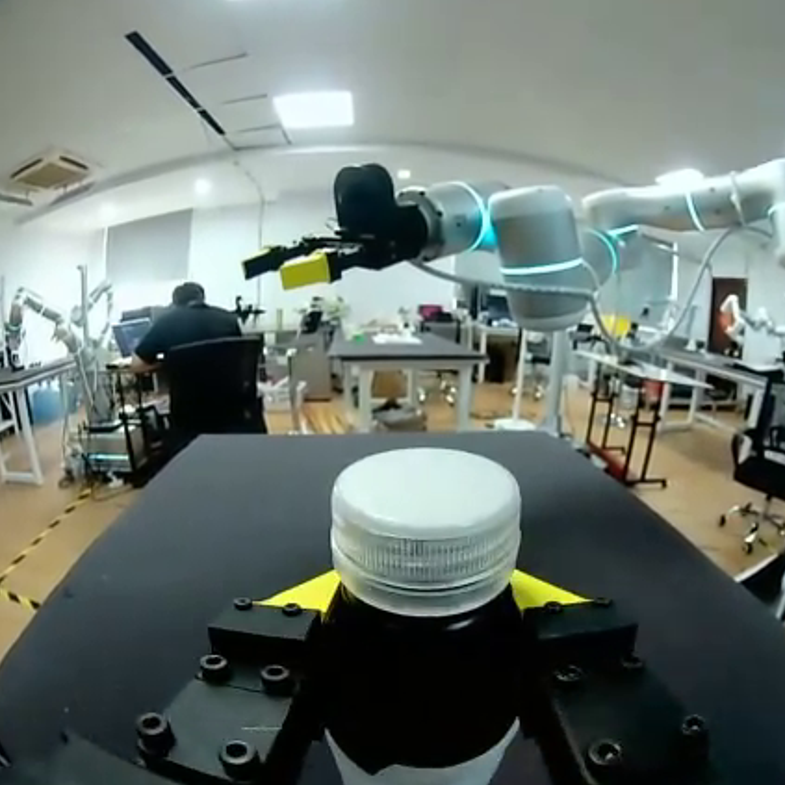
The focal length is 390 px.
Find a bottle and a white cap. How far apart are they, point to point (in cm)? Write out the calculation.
Bottle: pixel (420, 659), depth ≈ 7.9 cm
White cap: pixel (424, 516), depth ≈ 8.0 cm
Gap across the image ≈ 3.5 cm
Depth gap = 8.0 - 7.9 = 0.1 cm
Distance = sqrt(gap across the image^2 + depth gap^2) = sqrt(3.5^2 + 0.1^2) = 3.5 cm
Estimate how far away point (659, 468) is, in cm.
247.8
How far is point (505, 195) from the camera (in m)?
0.406
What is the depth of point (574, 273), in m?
0.424
